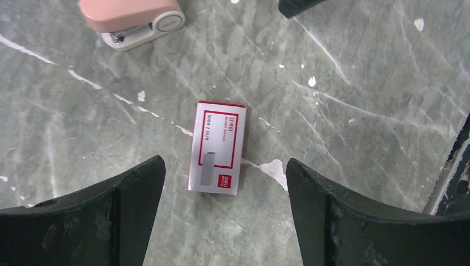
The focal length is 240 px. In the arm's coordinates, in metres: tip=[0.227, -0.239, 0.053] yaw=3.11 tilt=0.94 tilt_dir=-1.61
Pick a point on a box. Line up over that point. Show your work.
Box: pixel (219, 124)
Going straight down, the gripper lands at: (225, 159)
Gap right in the image ~ -0.006 m
Gap up in the image ~ 0.027 m
Image right, in the arm's axes = (cos(yaw), sin(yaw)) = (cos(3.11), sin(3.11)) = (-1.000, 0.032)
Image up, in the arm's axes = (-sin(yaw), cos(yaw)) = (-0.032, -1.000)
Move = gap right * image right + gap up * image up = -0.006 * (-1.000, 0.032) + 0.027 * (-0.032, -1.000) = (0.005, -0.027) m
Target = tip + move = (0.227, -0.239) + (0.005, -0.027) = (0.232, -0.266) m
Distance to move = sqrt(0.005**2 + (-0.027)**2) = 0.027 m
Lined up already (within 0.02 m)? 0.027 >= 0.02, so no
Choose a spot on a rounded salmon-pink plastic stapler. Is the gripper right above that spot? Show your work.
Rounded salmon-pink plastic stapler: pixel (131, 22)
Going straight down, the gripper lands at: (225, 159)
Gap right in the image ~ -0.068 m
Gap up in the image ~ 0.096 m
Image right, in the arm's axes = (cos(yaw), sin(yaw)) = (cos(3.11), sin(3.11)) = (-1.000, 0.032)
Image up, in the arm's axes = (-sin(yaw), cos(yaw)) = (-0.032, -1.000)
Move = gap right * image right + gap up * image up = -0.068 * (-1.000, 0.032) + 0.096 * (-0.032, -1.000) = (0.065, -0.098) m
Target = tip + move = (0.227, -0.239) + (0.065, -0.098) = (0.292, -0.337) m
Distance to move = sqrt(0.065**2 + (-0.098)**2) = 0.118 m
Lined up (within 0.02 m)? 0.118 >= 0.02, so no
